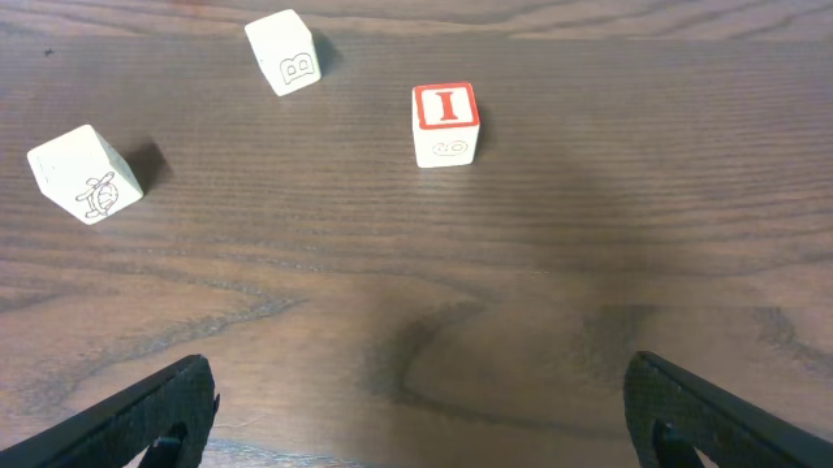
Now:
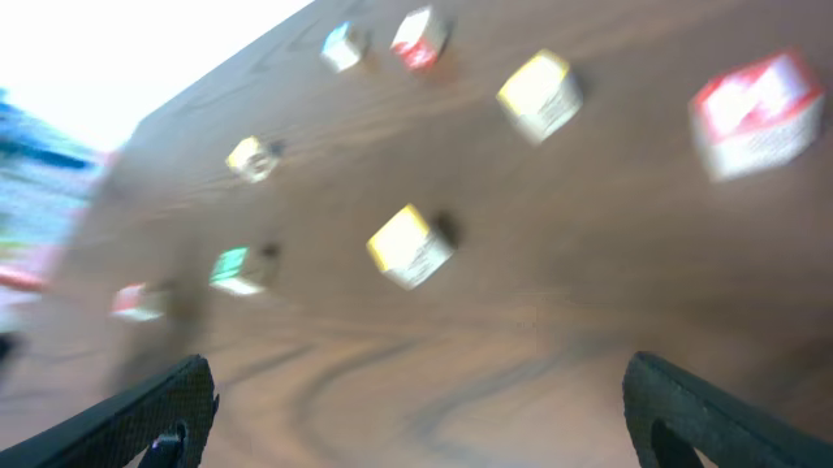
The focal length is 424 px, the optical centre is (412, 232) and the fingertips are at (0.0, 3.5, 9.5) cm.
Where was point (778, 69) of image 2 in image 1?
[463, 92]
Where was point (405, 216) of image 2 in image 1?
[84, 135]
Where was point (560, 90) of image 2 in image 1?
[305, 51]
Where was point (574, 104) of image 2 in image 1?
[316, 70]
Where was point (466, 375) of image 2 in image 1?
[128, 333]
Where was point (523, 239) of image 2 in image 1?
[234, 191]
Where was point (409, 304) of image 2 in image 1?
[72, 244]
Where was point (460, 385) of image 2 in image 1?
[116, 345]
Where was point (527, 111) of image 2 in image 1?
[267, 58]
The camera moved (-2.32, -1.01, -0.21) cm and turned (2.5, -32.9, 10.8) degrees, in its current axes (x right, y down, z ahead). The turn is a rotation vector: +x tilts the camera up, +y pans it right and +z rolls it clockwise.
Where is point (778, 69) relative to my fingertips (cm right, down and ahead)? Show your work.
Match in image 1: (463, 92)
Lens distortion: too large to triangulate
Estimated depth ~ 17.0 cm
Right of the camera ~ 14.9 cm
Down from the camera ~ -6.6 cm
Offset = (right, down, depth) - fingertips = (14.9, -6.6, 17.0) - (0.0, 3.5, 9.5) = (14.9, -10.1, 7.5) cm
Is that point where the fingertips would close? no
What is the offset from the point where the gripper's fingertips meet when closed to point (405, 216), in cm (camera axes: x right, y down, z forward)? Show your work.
Match in image 1: (84, 135)
Lens distortion: small, but the shift is too small to rely on once the turn is undone
Estimated depth ~ 25.5 cm
Right of the camera = (x - centre x) * depth / focal length = (405 - 412) * 25.5 / 424 = -0.4 cm
Down from the camera = (y - centre y) * depth / focal length = (216 - 232) * 25.5 / 424 = -1.0 cm
Offset = (right, down, depth) - fingertips = (-0.4, -1.0, 25.5) - (0.0, 3.5, 9.5) = (-0.4, -4.5, 16.0) cm
Is that point where the fingertips would close? no
